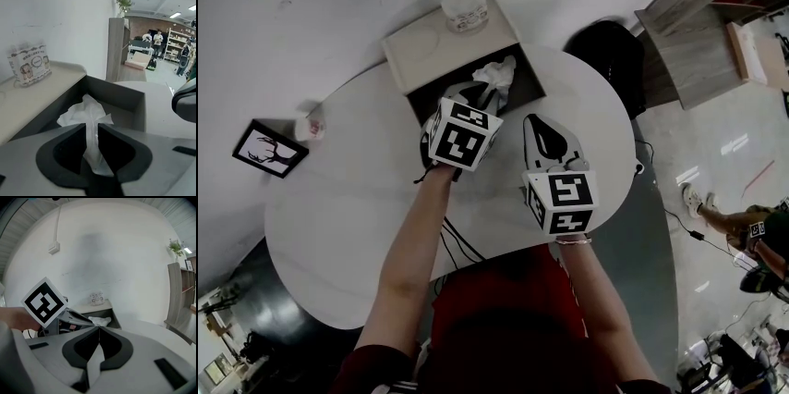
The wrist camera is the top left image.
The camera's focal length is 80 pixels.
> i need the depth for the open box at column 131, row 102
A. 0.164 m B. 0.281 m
A.
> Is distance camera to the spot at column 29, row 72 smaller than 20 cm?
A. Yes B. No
A.
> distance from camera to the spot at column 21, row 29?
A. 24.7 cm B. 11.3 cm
B.
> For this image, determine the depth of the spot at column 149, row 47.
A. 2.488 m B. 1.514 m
A.
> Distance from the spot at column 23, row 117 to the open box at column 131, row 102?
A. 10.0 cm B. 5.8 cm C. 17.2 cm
C.
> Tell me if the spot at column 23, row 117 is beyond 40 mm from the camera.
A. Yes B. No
A.
